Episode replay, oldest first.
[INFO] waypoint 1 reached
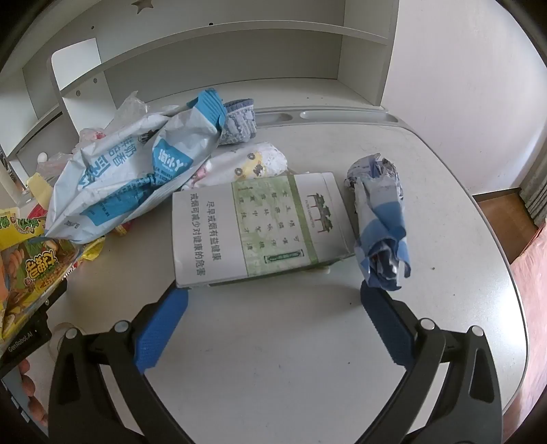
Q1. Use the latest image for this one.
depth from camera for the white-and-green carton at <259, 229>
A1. From the lens, the white-and-green carton at <259, 229> is about 4.4 inches away.

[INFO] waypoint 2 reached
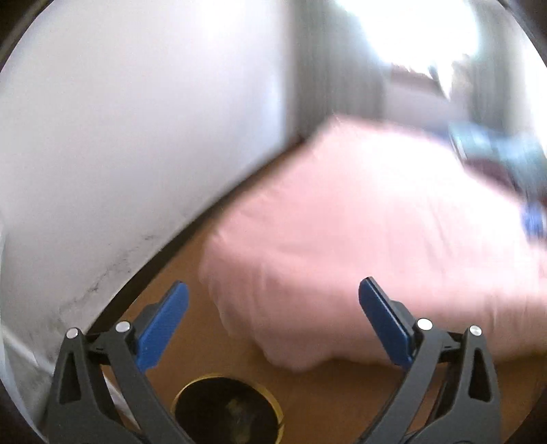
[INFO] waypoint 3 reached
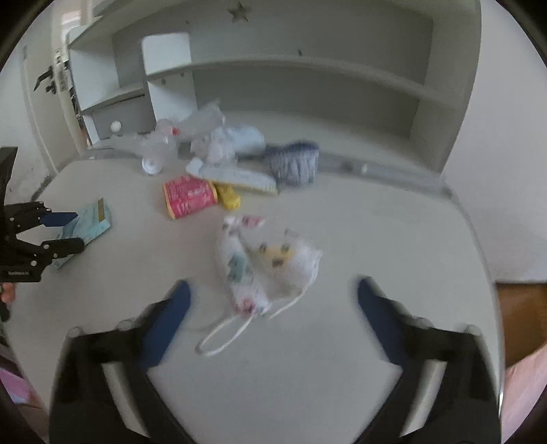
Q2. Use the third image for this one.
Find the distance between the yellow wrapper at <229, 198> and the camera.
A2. The camera sees the yellow wrapper at <229, 198> at a depth of 8.0 inches.

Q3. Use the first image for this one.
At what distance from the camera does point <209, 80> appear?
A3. The distance from the camera to point <209, 80> is 12.7 inches.

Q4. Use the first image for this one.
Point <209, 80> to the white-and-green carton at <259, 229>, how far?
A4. The direct distance between point <209, 80> and the white-and-green carton at <259, 229> works out to 14.8 inches.

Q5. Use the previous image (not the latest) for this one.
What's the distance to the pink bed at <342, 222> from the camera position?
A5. The z-distance from the camera to the pink bed at <342, 222> is 21.1 inches.

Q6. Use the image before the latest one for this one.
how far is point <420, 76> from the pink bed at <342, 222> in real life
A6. distance from the pink bed at <342, 222> to point <420, 76> is roughly 95.2 inches

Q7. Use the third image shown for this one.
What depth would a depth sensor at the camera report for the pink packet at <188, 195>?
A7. Measured from the camera, the pink packet at <188, 195> is 7.6 inches away.

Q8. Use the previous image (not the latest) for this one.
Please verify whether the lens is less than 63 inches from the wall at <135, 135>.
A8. yes

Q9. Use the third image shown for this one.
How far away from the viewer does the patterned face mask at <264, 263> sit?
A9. Measured from the camera, the patterned face mask at <264, 263> is 5.6 inches away.

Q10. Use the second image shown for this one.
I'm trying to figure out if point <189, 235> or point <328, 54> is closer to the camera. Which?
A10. Of point <328, 54> and point <189, 235>, the one nearer the lens is point <189, 235>.

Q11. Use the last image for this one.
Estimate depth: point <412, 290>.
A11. Point <412, 290> appears at a camera distance of 5.6 inches.

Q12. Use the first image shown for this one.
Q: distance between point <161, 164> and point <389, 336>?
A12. Going straight from point <161, 164> to point <389, 336> covers 6.0 inches.

